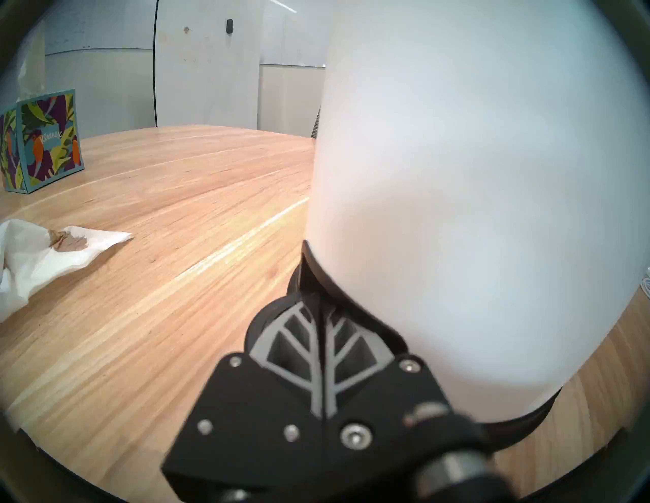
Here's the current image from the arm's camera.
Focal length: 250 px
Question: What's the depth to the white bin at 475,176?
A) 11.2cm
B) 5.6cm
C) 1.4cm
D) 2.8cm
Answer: B

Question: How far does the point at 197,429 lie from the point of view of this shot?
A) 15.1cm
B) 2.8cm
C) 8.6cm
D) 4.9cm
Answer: D

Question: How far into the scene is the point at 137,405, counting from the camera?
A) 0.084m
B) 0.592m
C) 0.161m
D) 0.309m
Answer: A

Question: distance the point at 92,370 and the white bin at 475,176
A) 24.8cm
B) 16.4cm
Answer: B

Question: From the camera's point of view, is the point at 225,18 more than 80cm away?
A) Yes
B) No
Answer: A

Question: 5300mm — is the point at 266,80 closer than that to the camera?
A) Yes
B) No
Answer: A

